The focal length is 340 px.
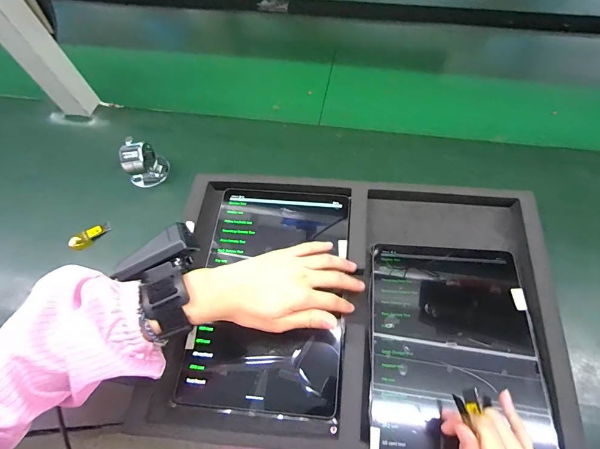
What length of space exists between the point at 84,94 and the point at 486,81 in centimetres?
65.1

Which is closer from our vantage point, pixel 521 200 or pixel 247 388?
pixel 247 388

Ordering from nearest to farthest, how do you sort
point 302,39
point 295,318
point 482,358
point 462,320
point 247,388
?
point 295,318, point 247,388, point 482,358, point 462,320, point 302,39

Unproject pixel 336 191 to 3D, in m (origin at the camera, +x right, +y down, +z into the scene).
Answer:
(0.049, -0.043, 0.437)

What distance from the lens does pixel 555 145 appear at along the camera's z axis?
1.499ft

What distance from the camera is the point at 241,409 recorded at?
1.154ft

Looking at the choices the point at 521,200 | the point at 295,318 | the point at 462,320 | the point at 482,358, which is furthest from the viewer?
the point at 462,320

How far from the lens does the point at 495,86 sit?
54.9cm

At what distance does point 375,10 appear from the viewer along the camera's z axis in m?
0.63

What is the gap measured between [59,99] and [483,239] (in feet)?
2.15

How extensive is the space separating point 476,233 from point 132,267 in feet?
1.29

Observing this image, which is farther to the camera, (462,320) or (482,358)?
(462,320)

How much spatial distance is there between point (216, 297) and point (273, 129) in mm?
307

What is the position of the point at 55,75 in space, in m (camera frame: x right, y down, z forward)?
(-0.345, -0.212, 0.512)

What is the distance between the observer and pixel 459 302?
909 millimetres

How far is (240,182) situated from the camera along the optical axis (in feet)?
1.50

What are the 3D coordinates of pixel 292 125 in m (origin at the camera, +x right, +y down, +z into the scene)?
(-0.010, -0.153, 0.528)

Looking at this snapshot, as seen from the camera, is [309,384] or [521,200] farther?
[521,200]

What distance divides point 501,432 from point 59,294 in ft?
1.14

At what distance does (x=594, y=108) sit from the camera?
20.12 inches

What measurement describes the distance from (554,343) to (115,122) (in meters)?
0.67

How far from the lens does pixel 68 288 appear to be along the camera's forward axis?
26.2cm

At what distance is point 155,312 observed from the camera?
0.28m
